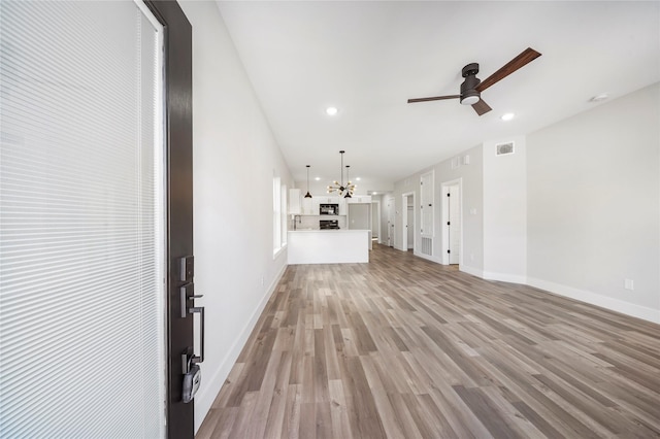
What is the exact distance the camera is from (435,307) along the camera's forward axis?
3170 millimetres

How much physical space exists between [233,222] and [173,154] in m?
1.13

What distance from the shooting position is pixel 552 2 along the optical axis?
1.65 m

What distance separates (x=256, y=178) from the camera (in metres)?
2.80

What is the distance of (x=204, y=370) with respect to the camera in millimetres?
1433

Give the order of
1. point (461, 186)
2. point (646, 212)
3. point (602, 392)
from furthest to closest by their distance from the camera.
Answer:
point (461, 186), point (646, 212), point (602, 392)

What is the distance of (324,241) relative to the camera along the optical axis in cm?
641

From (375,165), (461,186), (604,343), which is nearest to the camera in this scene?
(604,343)

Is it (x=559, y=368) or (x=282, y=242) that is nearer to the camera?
(x=559, y=368)

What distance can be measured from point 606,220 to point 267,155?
15.5 feet

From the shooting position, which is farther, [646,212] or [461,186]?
[461,186]

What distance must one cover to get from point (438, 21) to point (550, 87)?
189 centimetres

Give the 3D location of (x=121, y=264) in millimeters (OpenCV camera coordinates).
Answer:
(-635, 136, 722)

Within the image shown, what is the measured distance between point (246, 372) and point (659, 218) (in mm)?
4610

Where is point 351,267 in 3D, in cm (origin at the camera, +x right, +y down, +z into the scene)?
(53, 119, 591)

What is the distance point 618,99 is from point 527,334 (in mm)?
3197

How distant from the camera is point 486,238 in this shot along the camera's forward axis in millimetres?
4664

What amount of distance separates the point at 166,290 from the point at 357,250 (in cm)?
584

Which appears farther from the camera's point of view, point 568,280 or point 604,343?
point 568,280

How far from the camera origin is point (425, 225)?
277 inches

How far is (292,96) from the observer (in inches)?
112

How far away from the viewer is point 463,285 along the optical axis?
420 centimetres

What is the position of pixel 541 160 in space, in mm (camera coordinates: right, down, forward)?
(3558, -996, 3986)
